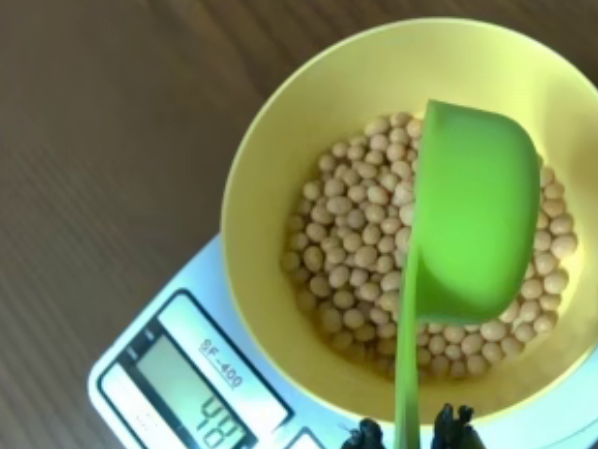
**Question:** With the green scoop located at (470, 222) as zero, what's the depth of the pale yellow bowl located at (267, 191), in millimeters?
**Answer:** 103 millimeters

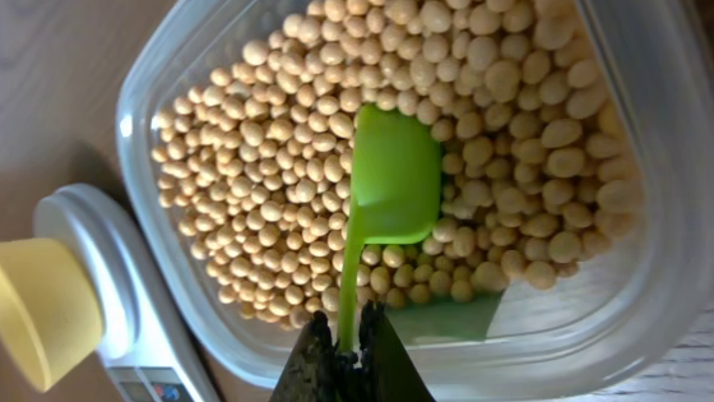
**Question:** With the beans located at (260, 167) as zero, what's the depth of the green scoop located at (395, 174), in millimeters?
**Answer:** -29 millimeters

